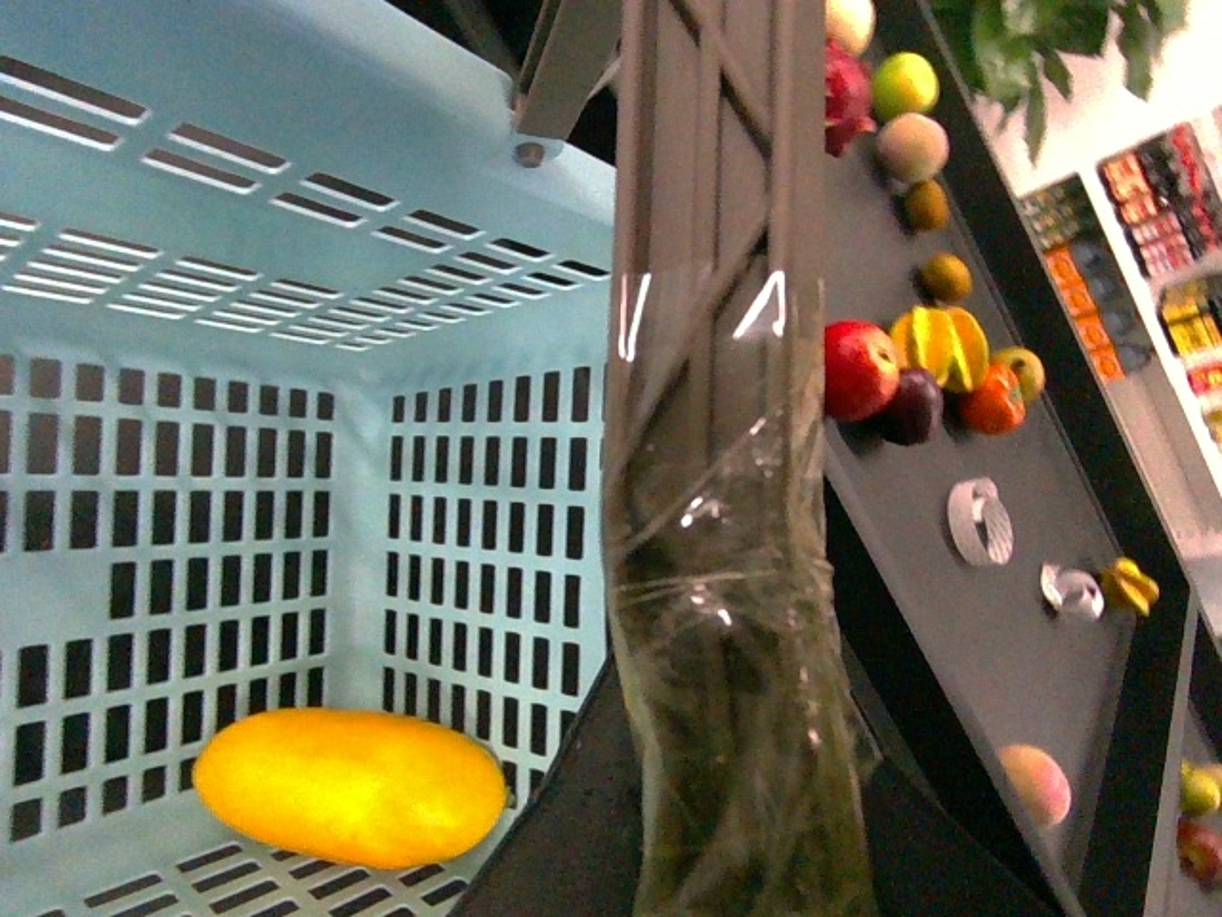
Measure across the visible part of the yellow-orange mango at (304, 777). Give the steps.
Physical span ≈ 11.9 cm
Edges: (196, 760), (505, 811)
Span in pixels = √((505 - 196)² + (811 - 760)²) = 313 px
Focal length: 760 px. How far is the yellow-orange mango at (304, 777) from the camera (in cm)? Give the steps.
Distance from the camera = focal length × physical span / span in pixels = 760 × 11.9 / 313 = 28.9 cm
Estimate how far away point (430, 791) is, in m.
0.277
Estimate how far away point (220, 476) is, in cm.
30.7
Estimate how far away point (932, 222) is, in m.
1.018
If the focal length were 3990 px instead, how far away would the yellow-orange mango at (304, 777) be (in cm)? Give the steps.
Distance from the camera = focal length × physical span / span in pixels = 3990 × 11.9 / 313 = 151.7 cm
